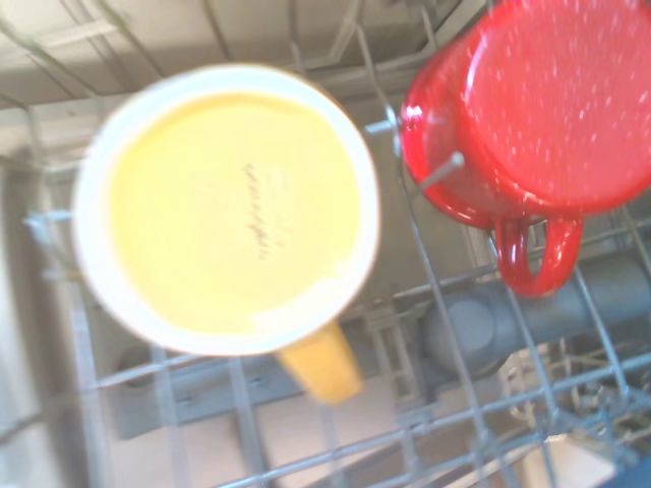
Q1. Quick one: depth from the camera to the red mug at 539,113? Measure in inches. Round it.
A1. Looks like 8 inches.

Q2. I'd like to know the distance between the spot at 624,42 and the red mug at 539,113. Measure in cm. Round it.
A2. It's about 4 centimetres.

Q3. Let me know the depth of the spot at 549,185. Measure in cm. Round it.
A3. 21 centimetres from the camera.

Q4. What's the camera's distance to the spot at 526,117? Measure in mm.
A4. I'd say 206 millimetres.

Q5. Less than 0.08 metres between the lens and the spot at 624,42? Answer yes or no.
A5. No

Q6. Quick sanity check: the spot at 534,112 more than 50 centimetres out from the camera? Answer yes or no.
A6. No

